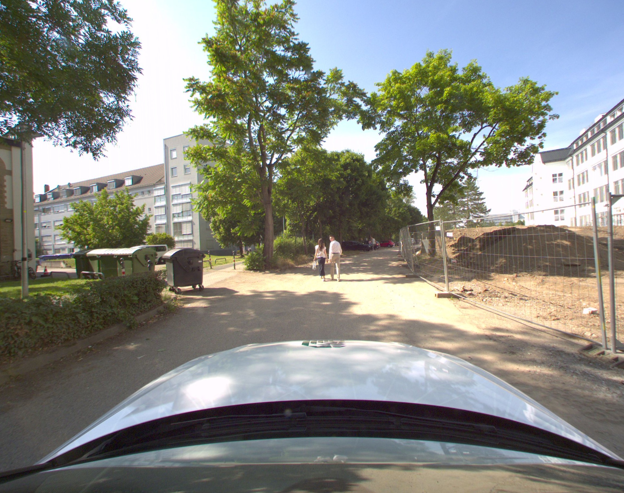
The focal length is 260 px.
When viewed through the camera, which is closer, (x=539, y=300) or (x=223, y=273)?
(x=539, y=300)

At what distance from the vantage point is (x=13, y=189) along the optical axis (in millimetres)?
15157

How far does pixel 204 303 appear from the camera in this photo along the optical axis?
687 centimetres

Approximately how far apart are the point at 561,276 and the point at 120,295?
41.7 ft

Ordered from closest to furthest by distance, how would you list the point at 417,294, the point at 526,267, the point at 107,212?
1. the point at 417,294
2. the point at 526,267
3. the point at 107,212

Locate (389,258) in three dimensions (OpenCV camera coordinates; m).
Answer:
(5.68, 0.85, 19.05)

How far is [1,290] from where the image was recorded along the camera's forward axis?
921 cm

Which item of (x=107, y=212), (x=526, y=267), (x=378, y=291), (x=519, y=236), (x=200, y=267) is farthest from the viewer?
(x=107, y=212)

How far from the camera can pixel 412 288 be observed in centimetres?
791

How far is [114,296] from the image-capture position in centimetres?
489

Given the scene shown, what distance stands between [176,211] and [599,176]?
71322 millimetres

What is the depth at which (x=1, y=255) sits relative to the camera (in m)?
14.9

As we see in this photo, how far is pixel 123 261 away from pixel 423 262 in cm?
1266

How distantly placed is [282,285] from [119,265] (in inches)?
275

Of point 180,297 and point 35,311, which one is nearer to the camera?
point 35,311

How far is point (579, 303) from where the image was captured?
5.32 meters

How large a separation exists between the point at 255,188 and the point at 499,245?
13.2 meters

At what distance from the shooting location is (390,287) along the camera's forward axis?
8.28 m

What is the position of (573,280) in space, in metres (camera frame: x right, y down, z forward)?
(7.70, 0.99, 7.51)

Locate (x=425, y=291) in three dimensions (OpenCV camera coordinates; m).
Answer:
(3.27, 1.26, 7.45)

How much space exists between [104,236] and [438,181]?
1405 inches

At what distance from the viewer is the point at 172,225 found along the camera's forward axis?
147 ft

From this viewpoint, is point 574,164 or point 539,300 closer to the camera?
point 539,300
